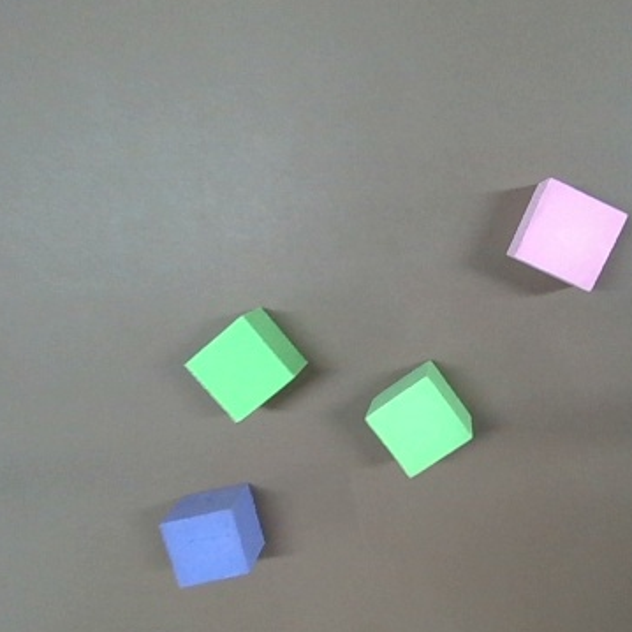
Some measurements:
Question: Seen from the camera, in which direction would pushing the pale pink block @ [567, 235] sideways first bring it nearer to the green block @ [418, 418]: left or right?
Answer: Left.

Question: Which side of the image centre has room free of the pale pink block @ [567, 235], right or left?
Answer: Left.

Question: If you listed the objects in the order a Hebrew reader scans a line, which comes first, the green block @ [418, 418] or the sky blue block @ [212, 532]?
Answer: The green block.

